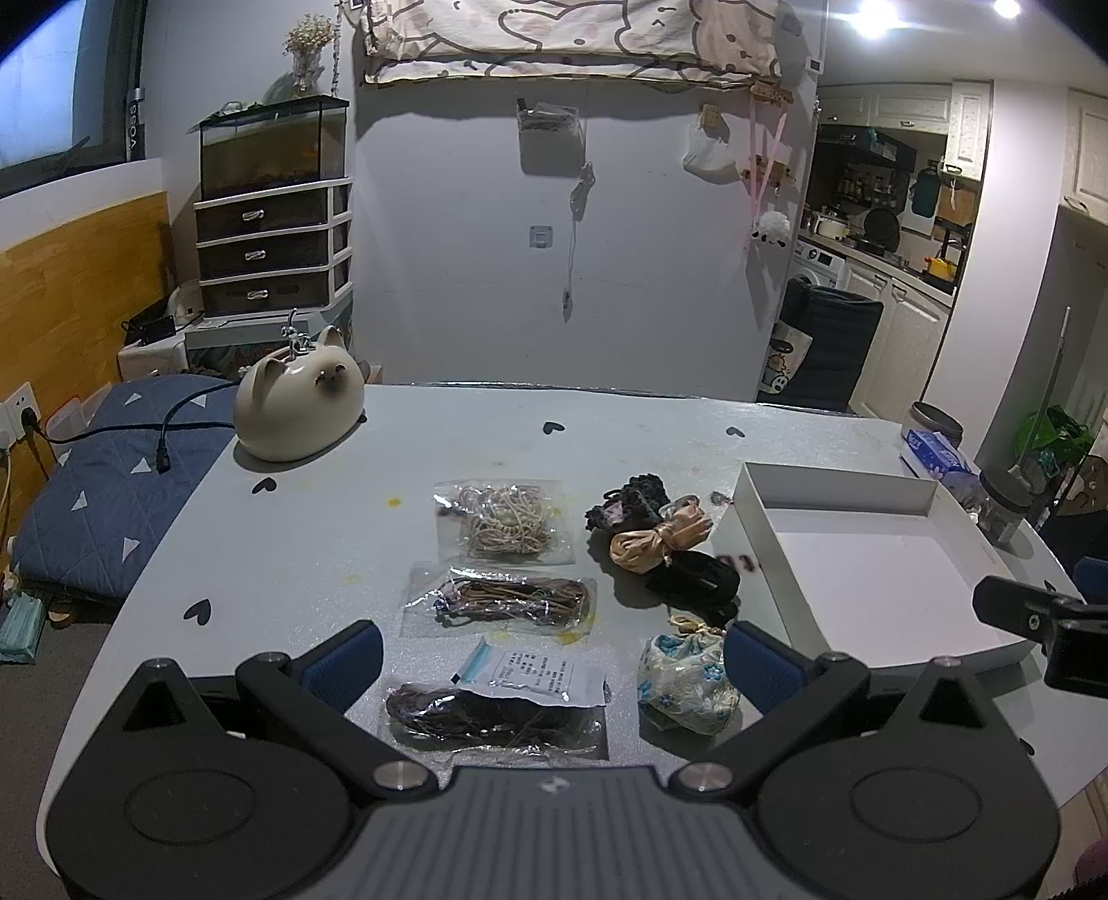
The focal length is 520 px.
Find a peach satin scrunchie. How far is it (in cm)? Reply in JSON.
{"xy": [636, 551], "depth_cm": 41.7}
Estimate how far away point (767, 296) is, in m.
1.25
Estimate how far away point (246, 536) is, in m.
0.45
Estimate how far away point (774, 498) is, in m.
0.55
